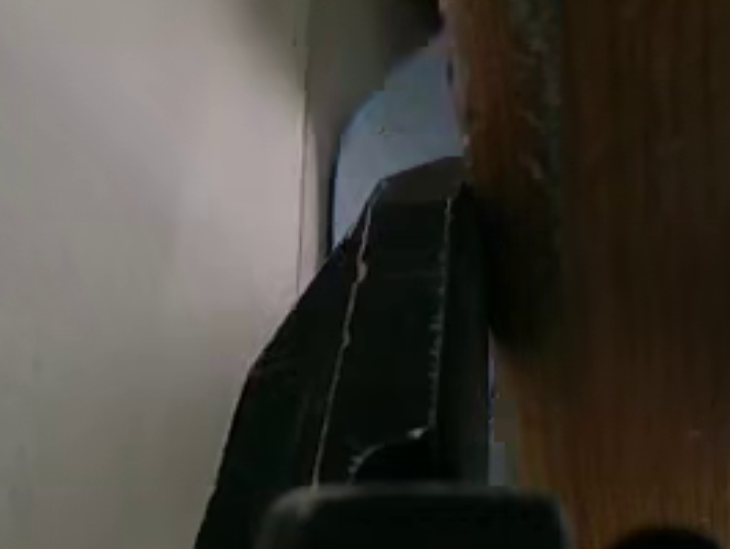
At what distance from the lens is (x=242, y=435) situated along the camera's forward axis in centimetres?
7.1

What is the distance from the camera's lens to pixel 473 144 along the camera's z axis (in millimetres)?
85

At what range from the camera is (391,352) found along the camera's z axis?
0.242 feet

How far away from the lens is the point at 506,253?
9.0 centimetres

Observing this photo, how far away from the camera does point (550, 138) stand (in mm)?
76

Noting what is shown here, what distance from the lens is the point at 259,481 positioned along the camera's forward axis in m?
0.068

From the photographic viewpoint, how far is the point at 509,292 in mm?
93

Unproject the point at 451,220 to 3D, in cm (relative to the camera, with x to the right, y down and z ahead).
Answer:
(0.7, -0.4, 9.0)

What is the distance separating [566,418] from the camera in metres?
0.103

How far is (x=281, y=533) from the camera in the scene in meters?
0.063
